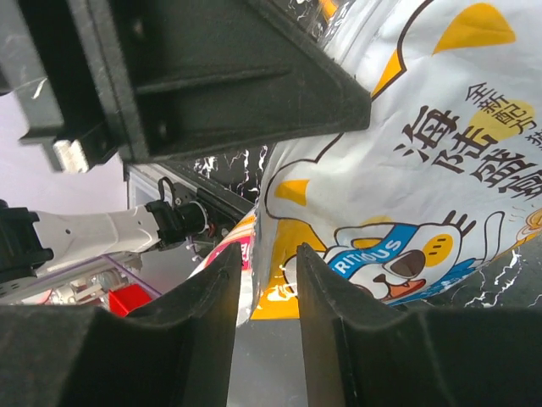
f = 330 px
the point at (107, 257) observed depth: 34.7 in
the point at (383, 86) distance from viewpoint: 4.7 in
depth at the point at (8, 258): 13.0 in
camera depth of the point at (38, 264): 14.4 in
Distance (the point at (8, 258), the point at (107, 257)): 22.9 in
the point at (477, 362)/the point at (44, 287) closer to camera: the point at (477, 362)
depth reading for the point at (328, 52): 4.4 in
